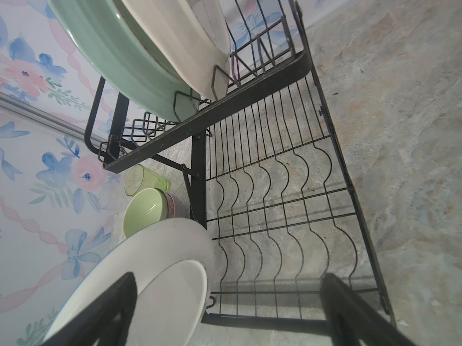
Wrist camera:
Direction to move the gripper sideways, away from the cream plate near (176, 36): right.
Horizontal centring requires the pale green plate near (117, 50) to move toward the right.
